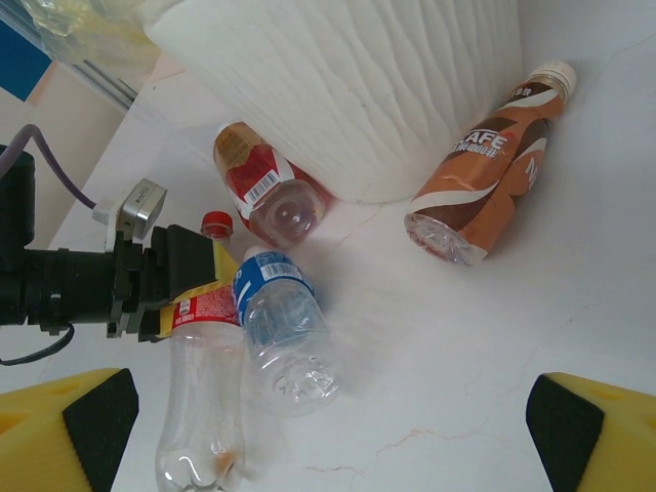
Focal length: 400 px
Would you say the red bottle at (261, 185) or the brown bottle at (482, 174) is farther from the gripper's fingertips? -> The red bottle.
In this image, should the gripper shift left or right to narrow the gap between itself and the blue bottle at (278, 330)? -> Left.
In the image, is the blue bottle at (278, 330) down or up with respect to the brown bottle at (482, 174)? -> Down.
